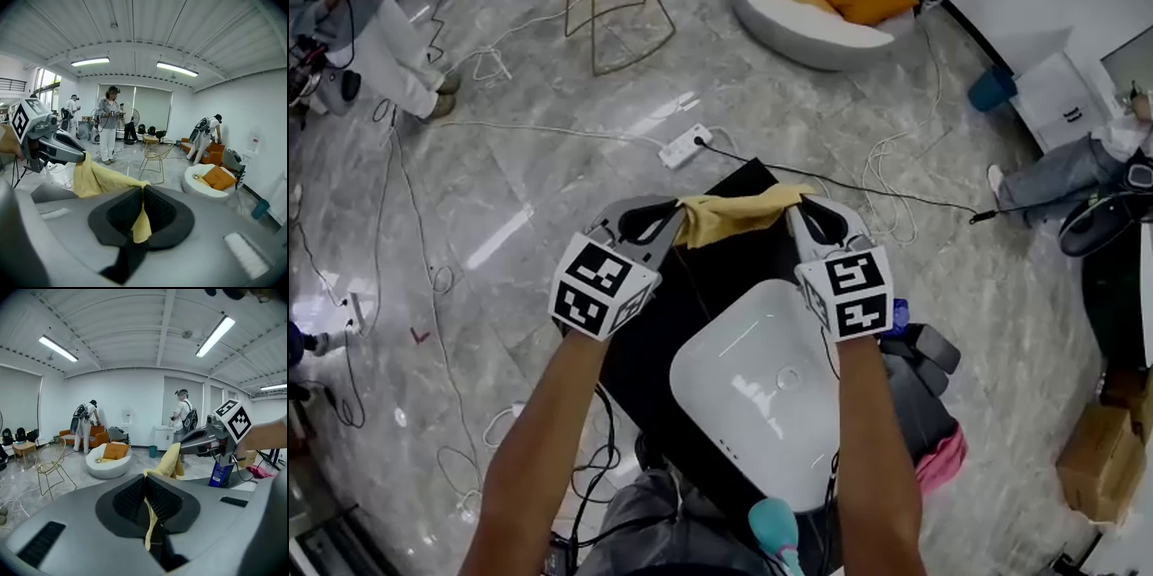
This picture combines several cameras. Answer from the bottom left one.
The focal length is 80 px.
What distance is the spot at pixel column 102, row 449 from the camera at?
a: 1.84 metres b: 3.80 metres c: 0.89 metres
a
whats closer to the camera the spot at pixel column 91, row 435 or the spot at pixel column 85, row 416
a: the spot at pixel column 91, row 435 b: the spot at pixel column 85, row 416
b
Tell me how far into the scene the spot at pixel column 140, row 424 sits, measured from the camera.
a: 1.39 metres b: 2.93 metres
b
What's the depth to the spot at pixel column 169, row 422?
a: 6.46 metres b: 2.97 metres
b
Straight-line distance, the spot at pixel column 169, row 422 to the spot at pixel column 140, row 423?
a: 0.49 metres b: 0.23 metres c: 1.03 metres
c
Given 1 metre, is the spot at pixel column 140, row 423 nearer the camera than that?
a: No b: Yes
a
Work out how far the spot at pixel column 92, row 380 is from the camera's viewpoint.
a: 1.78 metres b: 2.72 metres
b
